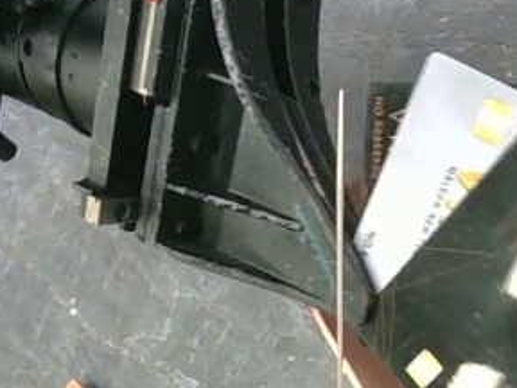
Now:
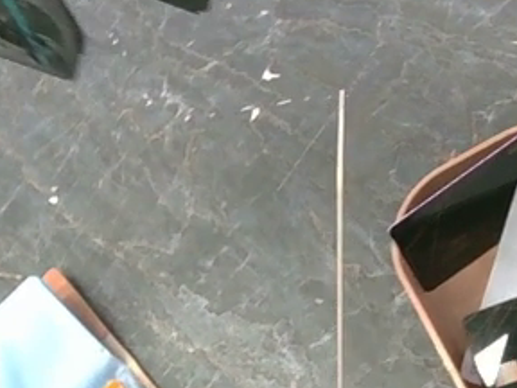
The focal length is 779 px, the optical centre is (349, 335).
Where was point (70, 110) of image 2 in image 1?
[79, 222]
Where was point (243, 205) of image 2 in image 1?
[217, 274]
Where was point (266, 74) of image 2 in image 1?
hidden
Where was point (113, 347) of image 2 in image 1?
out of view
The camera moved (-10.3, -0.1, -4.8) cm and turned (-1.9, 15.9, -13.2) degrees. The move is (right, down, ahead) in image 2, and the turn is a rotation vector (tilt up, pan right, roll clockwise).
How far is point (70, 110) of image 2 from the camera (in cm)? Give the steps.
Same point in image 1: (79, 222)
Lens distortion: small
With the camera's turn undone = (79, 222) rotated by (1.9, -15.9, 13.2) degrees = (-154, 81)
Parallax in x = -154 - 70 = -224 px
Pixels from centre = -154 - 349 = -503 px
Depth = (focal length × move right - pixels from centre × move ahead) / parallax = (779 × (-10.3) - (-503) × (-4.8)) / (-224) = (-8023.7 - 2414.4) / (-224) = -10438.1 / (-224) = 46.6 cm
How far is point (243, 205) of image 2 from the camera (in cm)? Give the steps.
Same point in image 1: (217, 274)
Lens distortion: small
With the camera's turn undone = (217, 274) rotated by (1.9, -15.9, 13.2) degrees = (1, 184)
Parallax in x = 1 - 243 = -242 px
Pixels from centre = 1 - 349 = -348 px
Depth = (focal length × move right - pixels from centre × move ahead) / parallax = (779 × (-10.3) - (-348) × (-4.8)) / (-242) = (-8023.7 - 1670.4) / (-242) = -9694.1 / (-242) = 40.1 cm
